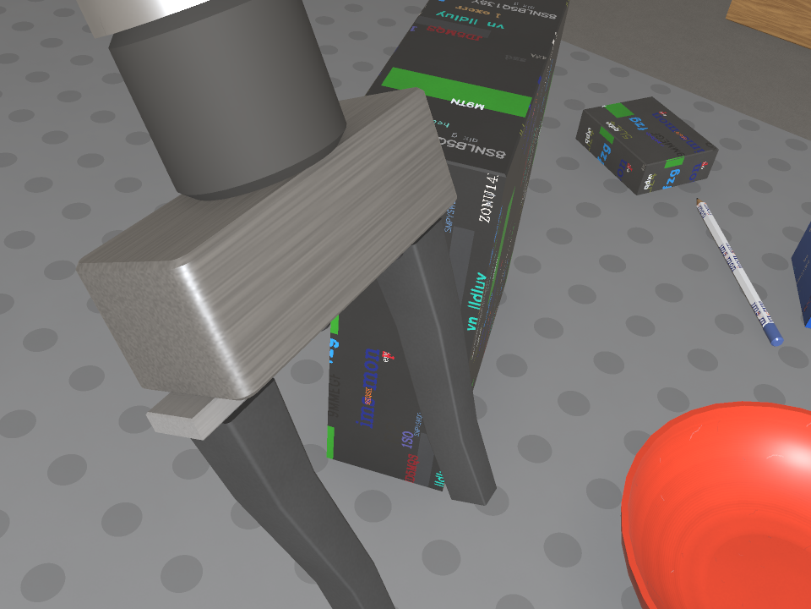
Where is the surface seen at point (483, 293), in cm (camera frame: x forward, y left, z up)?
(32.2, -3.1, 0.4)

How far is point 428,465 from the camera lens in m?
0.399

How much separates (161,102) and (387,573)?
26.4cm

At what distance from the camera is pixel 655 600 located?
359 millimetres

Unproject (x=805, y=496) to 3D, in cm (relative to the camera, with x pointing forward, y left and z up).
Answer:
(41.3, -20.1, -9.6)

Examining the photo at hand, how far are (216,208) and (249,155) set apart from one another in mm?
14

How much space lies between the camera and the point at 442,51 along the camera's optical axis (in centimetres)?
34.2

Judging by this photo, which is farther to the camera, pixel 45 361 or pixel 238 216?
pixel 45 361

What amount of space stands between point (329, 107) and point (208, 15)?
35mm

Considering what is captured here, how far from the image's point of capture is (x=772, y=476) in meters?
0.417

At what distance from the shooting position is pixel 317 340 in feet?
1.569

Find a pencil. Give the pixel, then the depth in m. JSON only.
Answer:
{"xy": [740, 276], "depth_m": 0.544}

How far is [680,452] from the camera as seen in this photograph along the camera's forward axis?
407mm

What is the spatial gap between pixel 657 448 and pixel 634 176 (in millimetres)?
274

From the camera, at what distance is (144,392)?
17.32 inches

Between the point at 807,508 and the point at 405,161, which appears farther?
the point at 807,508

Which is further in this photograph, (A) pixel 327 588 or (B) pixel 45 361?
(B) pixel 45 361

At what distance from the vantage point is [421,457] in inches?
15.59
